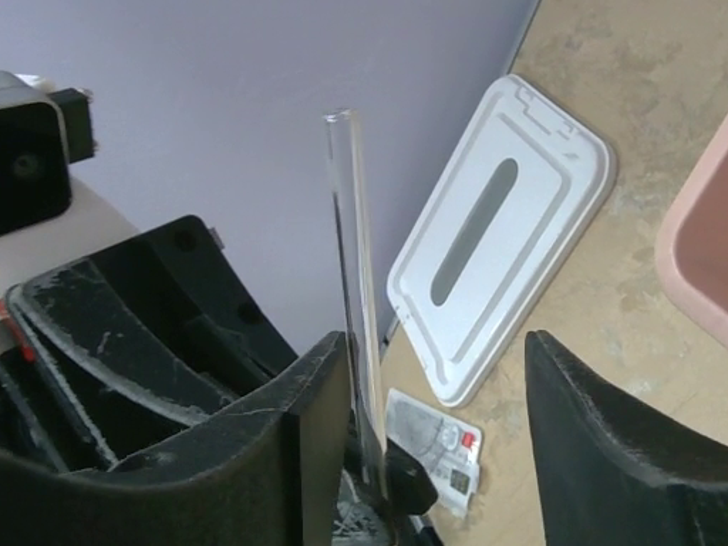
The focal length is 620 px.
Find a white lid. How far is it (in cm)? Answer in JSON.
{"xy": [528, 175], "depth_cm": 56.1}
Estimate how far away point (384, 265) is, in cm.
75.6
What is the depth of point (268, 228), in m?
0.674
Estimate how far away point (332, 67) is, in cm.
62.7
